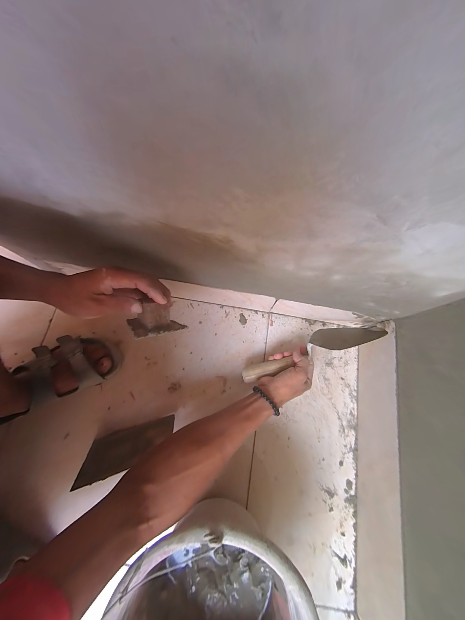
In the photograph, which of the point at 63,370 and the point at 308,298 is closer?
the point at 308,298

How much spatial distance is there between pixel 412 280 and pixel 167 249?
32.0 centimetres

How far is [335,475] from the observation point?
39.6 centimetres

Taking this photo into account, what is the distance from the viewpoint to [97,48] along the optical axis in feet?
0.34

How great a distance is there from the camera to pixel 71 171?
18.5 centimetres

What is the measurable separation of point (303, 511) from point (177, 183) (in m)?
0.56

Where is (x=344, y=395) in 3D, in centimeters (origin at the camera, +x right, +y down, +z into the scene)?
(23.8, 18.2, 43.5)

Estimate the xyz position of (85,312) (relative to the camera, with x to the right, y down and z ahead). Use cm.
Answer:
(-18.1, 0.3, 25.3)

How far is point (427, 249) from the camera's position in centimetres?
19.9

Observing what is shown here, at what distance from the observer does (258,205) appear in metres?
0.18

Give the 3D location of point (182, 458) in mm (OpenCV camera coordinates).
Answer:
(-70, 208, 286)

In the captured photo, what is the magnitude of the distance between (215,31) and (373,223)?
0.17 metres

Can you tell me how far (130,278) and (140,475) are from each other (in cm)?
26.1

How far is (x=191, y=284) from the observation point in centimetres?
40.3

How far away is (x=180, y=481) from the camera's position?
0.27 m

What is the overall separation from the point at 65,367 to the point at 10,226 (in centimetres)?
25.7

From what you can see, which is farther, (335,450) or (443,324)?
(335,450)

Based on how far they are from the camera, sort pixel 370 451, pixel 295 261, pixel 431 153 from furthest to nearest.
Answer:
pixel 370 451 > pixel 295 261 > pixel 431 153

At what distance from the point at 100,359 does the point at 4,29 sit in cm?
43.9

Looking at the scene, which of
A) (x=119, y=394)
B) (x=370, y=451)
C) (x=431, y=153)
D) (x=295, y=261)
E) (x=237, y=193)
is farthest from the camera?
(x=119, y=394)

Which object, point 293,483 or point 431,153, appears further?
point 293,483

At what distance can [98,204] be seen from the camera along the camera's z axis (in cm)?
22.0

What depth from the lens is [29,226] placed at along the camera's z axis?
0.977 ft
